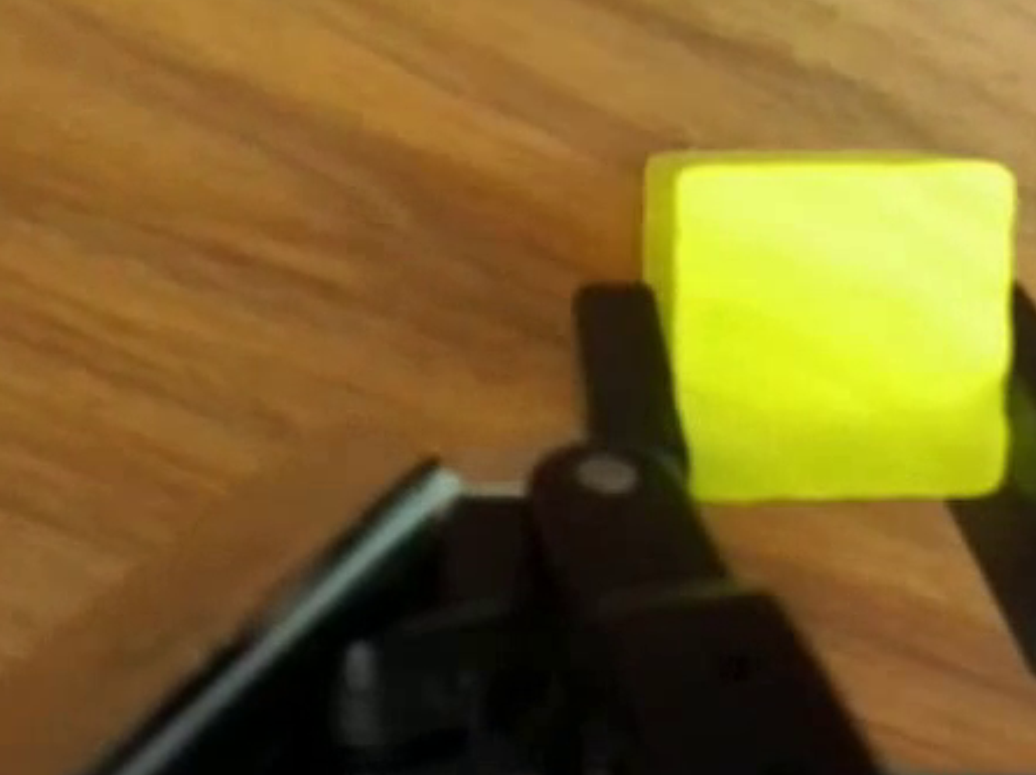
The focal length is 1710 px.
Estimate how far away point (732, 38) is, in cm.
21.6
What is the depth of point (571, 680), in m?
0.113
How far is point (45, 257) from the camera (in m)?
0.219
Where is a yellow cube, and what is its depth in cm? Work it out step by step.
Location: (827, 254)
Opposite edges: (664, 326), (1009, 326)
Span in pixels = 1009 − 664 = 345 px
Real span ≈ 3.1 cm
Depth = focal length × real span ÷ span in pixels = 1710 × 3.1 ÷ 345 = 15.4 cm
